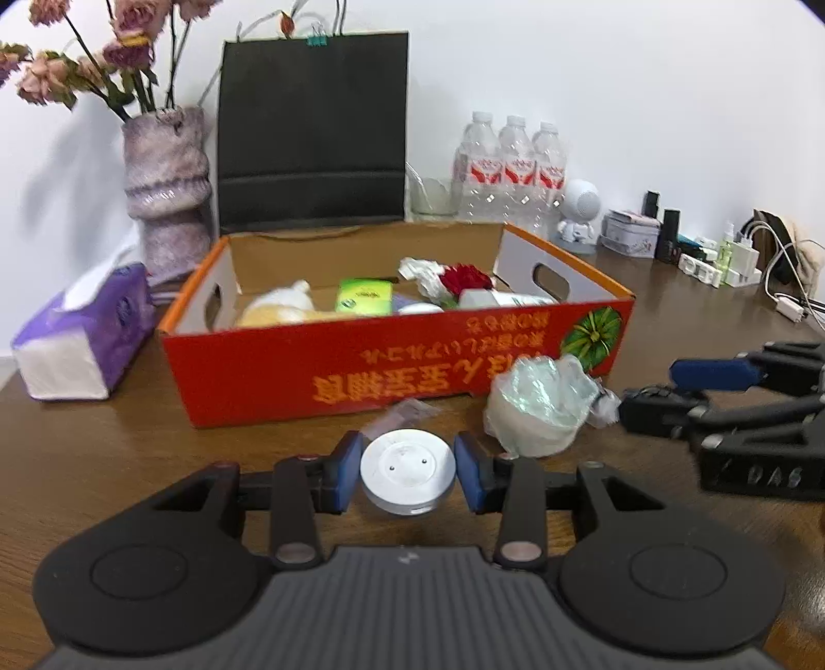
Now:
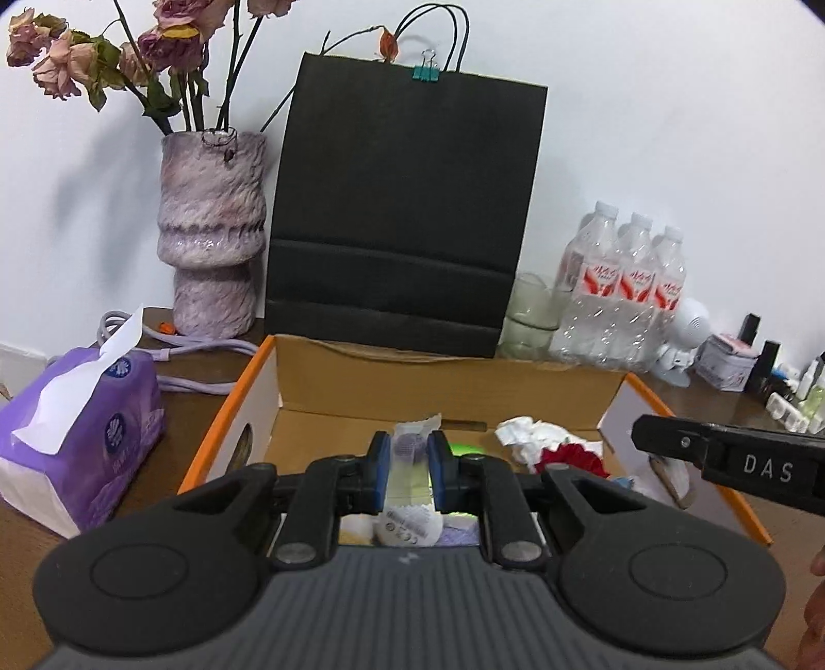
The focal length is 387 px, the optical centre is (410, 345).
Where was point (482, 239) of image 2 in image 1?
[376, 149]
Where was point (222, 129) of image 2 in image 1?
[170, 108]
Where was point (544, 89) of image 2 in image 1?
[406, 34]
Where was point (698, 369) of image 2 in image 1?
[605, 242]
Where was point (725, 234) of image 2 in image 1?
[604, 124]
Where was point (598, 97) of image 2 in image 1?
[465, 32]
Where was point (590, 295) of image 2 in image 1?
[480, 184]
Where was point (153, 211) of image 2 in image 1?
[117, 186]
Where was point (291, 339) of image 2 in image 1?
[240, 236]
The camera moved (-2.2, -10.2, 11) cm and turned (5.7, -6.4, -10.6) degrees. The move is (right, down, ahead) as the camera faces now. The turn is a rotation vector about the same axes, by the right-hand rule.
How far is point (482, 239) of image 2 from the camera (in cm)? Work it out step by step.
Same point in image 1: (376, 149)
Lens distortion: too large to triangulate
Depth ≈ 37.4 cm
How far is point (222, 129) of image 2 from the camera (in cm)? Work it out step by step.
Same point in image 1: (170, 108)
Lens distortion: too large to triangulate
Depth ≈ 31.7 cm
